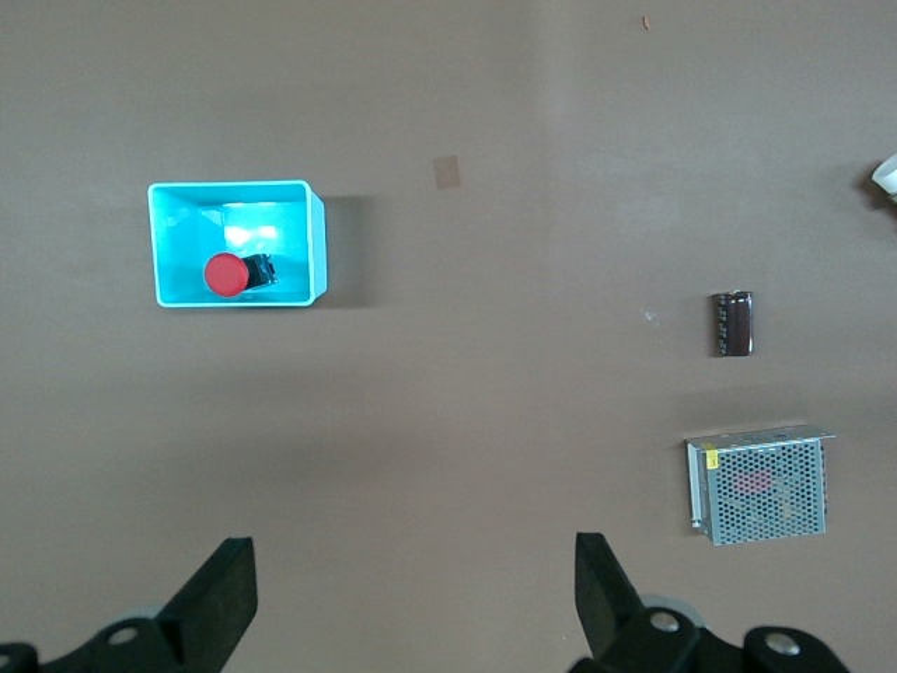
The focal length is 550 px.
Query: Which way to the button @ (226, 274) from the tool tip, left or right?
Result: Left
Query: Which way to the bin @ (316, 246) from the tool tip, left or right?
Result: Left
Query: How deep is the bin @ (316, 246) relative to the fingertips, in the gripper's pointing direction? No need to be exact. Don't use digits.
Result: Three hundred thirty-five millimetres
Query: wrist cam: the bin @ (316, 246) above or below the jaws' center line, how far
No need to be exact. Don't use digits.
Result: Up one hundred twenty millimetres
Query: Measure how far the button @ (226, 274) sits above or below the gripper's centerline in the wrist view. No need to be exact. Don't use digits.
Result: Up ninety-four millimetres
